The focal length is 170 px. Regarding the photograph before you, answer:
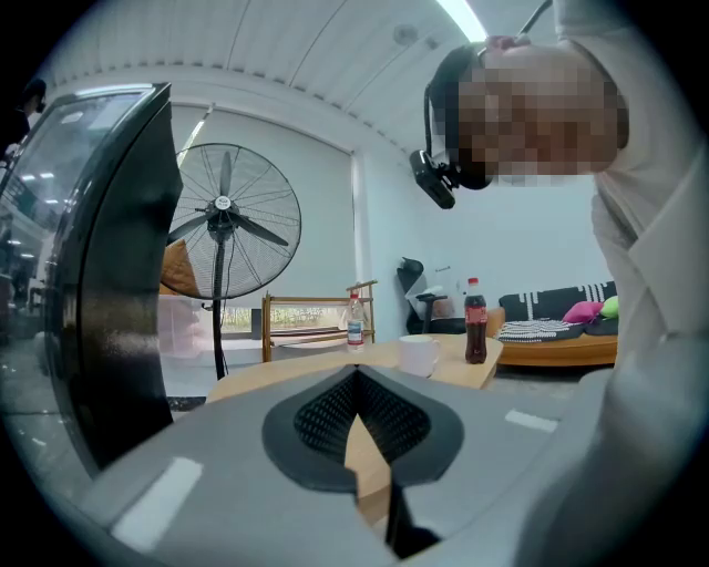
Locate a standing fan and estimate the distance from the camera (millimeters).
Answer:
[225,220], 582 millimeters

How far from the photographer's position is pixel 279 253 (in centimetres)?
73.7

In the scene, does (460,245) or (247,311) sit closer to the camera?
(247,311)

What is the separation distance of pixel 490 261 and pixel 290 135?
8.463 feet

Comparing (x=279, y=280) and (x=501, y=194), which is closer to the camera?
(x=279, y=280)

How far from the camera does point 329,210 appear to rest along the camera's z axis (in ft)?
5.200

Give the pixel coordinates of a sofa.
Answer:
[554, 339]

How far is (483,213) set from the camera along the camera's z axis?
1.588 meters

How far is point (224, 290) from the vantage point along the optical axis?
0.558 metres

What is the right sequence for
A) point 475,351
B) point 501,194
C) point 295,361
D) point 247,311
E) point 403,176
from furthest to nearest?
point 403,176 → point 501,194 → point 247,311 → point 295,361 → point 475,351

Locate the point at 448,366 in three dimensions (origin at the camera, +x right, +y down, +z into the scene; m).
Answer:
(0.254, 0.231, 0.395)

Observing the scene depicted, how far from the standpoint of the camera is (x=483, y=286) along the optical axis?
5.184ft

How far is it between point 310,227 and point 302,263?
0.347 metres

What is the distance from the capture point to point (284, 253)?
751 mm

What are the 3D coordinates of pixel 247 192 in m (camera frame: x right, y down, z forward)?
(-0.519, -0.435, 0.665)

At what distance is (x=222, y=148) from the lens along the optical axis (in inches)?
21.63

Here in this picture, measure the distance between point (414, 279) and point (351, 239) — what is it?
790 mm

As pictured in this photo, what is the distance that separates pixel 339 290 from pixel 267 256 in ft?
2.928

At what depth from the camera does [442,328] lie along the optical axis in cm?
130.0
